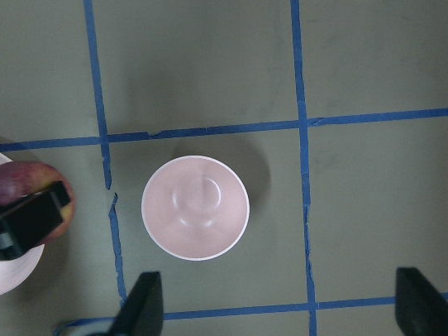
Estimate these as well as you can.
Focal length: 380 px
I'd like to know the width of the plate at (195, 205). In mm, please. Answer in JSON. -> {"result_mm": 120}
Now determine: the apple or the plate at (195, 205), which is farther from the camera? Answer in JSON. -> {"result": "plate"}
